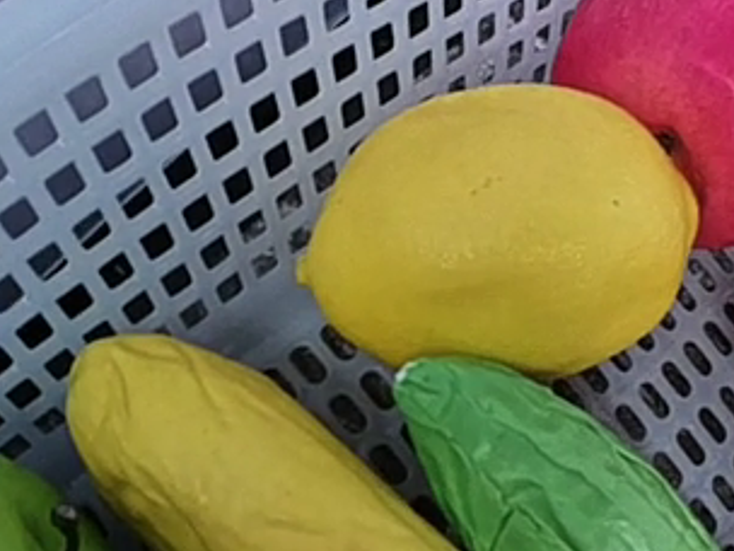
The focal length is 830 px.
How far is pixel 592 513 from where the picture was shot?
0.15 meters

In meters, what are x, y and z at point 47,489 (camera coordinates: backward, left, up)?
(-0.142, 0.059, -0.039)

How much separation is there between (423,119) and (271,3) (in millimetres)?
42

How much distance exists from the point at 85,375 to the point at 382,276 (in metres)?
0.06

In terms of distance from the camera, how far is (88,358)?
0.16 metres

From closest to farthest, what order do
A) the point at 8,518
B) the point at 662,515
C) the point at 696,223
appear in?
1. the point at 8,518
2. the point at 662,515
3. the point at 696,223

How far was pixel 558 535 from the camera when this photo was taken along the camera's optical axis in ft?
0.49

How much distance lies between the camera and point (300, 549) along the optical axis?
140mm

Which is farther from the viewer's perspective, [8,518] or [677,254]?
[677,254]

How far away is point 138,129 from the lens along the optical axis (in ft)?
0.47

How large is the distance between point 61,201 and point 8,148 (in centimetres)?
1.9

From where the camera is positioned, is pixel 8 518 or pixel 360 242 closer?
pixel 8 518

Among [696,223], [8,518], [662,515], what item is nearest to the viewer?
[8,518]

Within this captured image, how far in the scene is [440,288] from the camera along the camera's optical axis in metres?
0.16

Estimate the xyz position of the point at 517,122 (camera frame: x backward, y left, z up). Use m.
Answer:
(-0.166, -0.031, 0.031)

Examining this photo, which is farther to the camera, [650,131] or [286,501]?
[650,131]

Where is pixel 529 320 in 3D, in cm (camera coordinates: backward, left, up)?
(-16.1, -3.2, -0.8)

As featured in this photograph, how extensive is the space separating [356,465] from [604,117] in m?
0.09

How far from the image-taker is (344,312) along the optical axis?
168 mm

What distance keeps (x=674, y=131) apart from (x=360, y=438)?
0.338ft

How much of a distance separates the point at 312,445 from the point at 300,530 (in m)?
0.02

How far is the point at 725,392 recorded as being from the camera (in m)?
0.21

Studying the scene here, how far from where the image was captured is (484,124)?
16.6 cm
